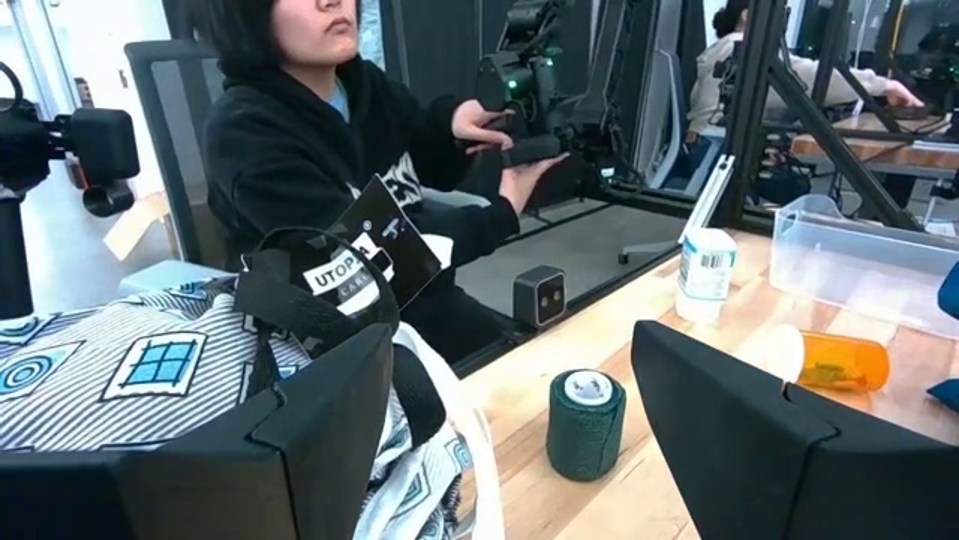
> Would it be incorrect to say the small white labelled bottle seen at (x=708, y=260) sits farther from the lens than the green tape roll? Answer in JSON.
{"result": "no"}
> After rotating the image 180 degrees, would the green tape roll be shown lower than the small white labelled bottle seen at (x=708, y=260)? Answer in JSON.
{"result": "no"}
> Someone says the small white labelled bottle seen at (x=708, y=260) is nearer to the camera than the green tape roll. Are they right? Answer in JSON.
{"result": "no"}
